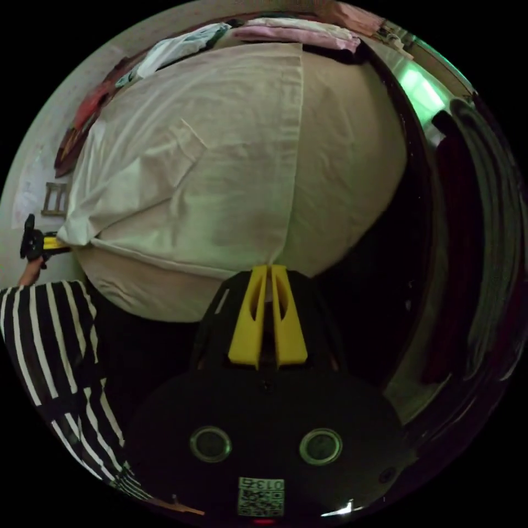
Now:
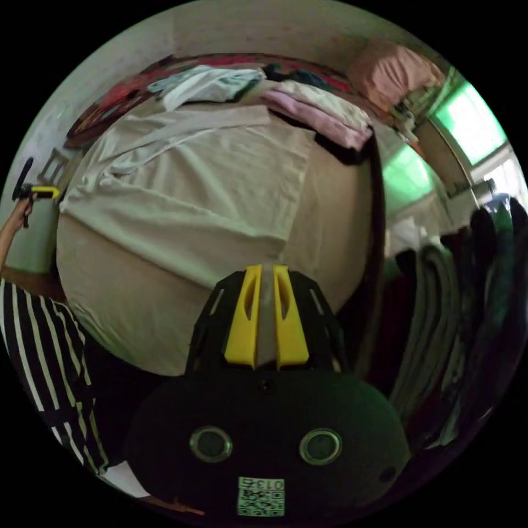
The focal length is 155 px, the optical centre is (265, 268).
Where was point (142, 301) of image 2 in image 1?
[158, 232]
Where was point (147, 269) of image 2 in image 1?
[158, 197]
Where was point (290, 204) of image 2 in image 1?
[299, 93]
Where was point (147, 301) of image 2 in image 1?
[162, 229]
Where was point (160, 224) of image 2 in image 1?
[165, 151]
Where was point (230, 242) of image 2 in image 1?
[243, 135]
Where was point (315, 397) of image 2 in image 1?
on the gripper
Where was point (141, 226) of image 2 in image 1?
[146, 164]
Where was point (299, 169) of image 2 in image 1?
[298, 70]
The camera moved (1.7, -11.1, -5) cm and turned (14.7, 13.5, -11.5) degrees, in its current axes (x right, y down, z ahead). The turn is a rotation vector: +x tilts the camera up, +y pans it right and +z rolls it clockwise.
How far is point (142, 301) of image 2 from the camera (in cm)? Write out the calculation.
In image 1: (158, 232)
Lens distortion: too large to triangulate
Depth ≈ 23.9 cm
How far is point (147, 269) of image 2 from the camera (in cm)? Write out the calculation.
In image 1: (158, 197)
Lens distortion: too large to triangulate
Depth ≈ 24.6 cm
